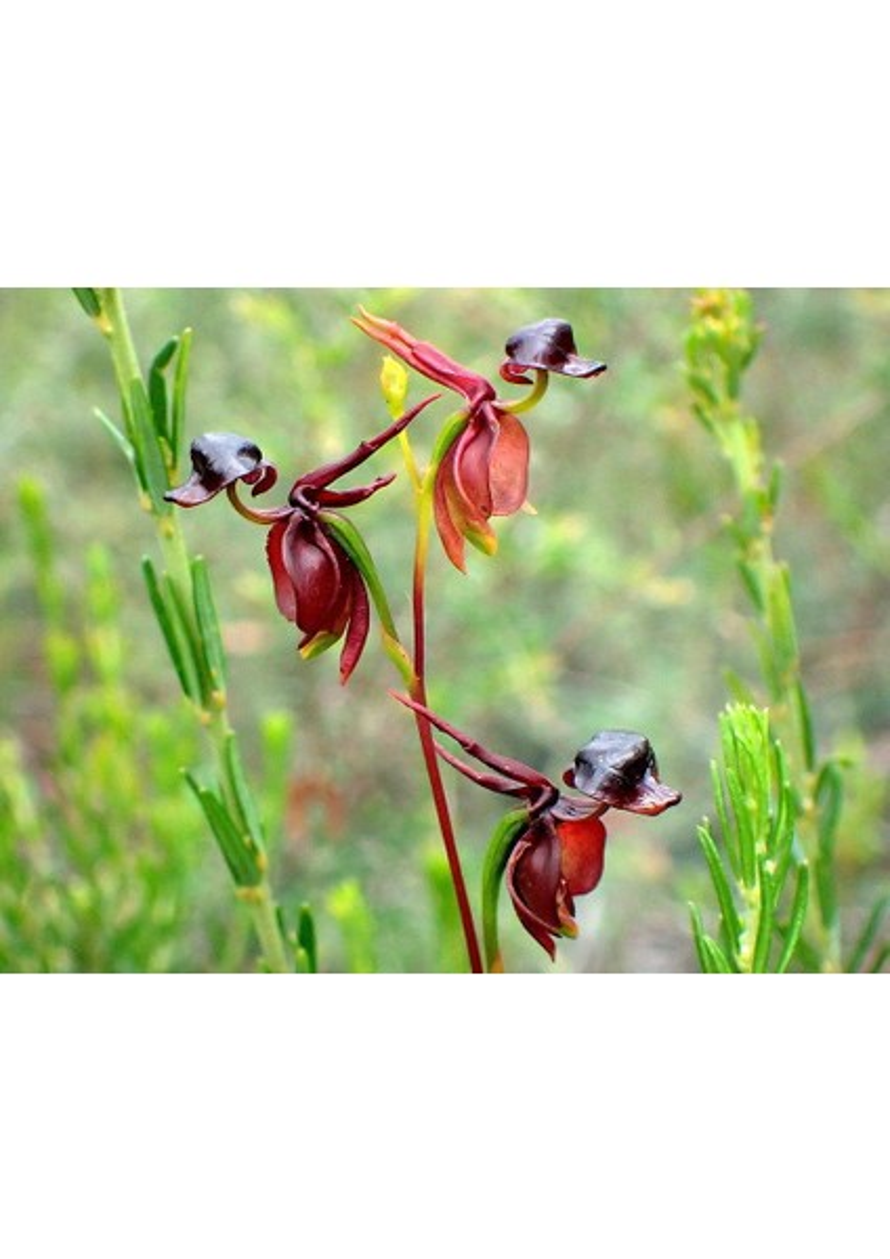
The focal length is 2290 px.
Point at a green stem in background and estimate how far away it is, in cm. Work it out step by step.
Position in the image: (192, 617)
Opposite edges: (116, 290), (273, 970)
Apparent span = sqrt((273 - 116)**2 + (970 - 290)**2) = 698 px
Physical span ~ 5.9 cm
Depth = focal length * physical span / apparent span = 2290 * 5.9 / 698 = 19.4 cm
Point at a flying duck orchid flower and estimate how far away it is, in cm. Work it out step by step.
Position in the image: (303, 534)
Opposite edges: (236, 433), (366, 638)
Apparent span = sqrt((366 - 236)**2 + (638 - 433)**2) = 243 px
Physical span ~ 1.8 cm
Depth = focal length * physical span / apparent span = 2290 * 1.8 / 243 = 17.0 cm
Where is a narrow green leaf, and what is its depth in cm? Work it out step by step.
Position in the image: (828, 840)
Opposite edges: (825, 924), (830, 762)
Apparent span = sqrt((830 - 825)**2 + (924 - 762)**2) = 162 px
Physical span ~ 1.6 cm
Depth = focal length * physical span / apparent span = 2290 * 1.6 / 162 = 22.6 cm
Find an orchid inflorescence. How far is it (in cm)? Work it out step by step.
Position in the image: (462, 513)
Opposite edges: (355, 317), (576, 928)
Apparent span = sqrt((576 - 355)**2 + (928 - 317)**2) = 650 px
Physical span ~ 4.9 cm
Depth = focal length * physical span / apparent span = 2290 * 4.9 / 650 = 17.3 cm
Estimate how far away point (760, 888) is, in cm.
18.3
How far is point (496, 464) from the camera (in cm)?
17.2
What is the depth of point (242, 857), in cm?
19.6
